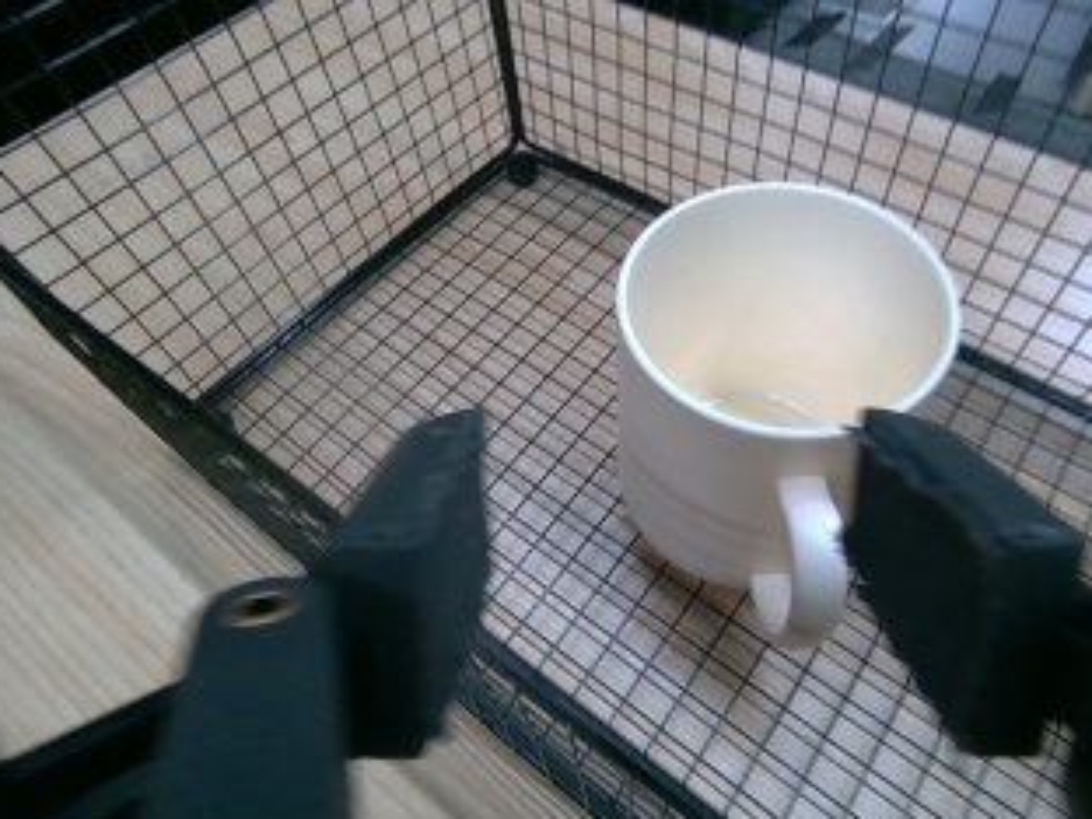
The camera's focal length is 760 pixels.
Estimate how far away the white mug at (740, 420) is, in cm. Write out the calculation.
Real size ≈ 11.0 cm
Opposite edges: (678, 564), (838, 195)
Size in pixels = √((838 − 678)² + (564 − 195)²) = 402 px
Distance from the camera = focal length × real size / size in pixels = 760 × 11.0 / 402 = 20.8 cm
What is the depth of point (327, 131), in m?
0.386
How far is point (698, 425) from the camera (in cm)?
16.8
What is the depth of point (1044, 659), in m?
0.069
